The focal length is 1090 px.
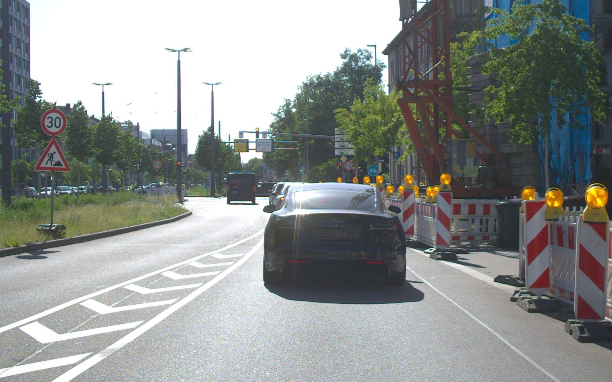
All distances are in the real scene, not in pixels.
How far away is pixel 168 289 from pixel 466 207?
466 inches

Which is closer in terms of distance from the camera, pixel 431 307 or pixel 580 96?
pixel 431 307

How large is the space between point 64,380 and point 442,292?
24.9 ft

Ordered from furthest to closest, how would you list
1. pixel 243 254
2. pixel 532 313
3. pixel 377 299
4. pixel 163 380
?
pixel 243 254 → pixel 377 299 → pixel 532 313 → pixel 163 380

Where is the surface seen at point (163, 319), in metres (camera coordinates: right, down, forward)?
(-1.51, 1.41, 11.68)

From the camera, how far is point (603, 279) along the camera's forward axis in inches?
409

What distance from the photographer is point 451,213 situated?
69.3 feet

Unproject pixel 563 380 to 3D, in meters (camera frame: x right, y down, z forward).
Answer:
(1.99, 1.47, 8.38)

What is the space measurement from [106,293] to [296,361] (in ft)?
18.4

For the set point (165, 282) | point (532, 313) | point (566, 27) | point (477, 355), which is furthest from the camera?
point (566, 27)

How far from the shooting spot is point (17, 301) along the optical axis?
43.0 ft

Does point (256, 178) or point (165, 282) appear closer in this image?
point (165, 282)

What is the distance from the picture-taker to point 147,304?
1308cm

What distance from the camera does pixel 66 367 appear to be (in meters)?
8.77

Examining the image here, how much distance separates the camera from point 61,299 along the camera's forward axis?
13401 millimetres

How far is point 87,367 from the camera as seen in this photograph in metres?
8.87

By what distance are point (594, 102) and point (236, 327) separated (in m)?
18.1

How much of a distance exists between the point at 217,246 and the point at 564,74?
9308 mm

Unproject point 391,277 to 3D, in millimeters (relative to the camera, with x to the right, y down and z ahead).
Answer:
(1157, 1188, 14454)

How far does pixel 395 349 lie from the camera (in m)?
9.83

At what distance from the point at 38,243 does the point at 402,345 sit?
13.3m

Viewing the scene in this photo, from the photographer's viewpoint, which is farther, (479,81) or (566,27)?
(479,81)

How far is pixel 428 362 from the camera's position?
9.12 m
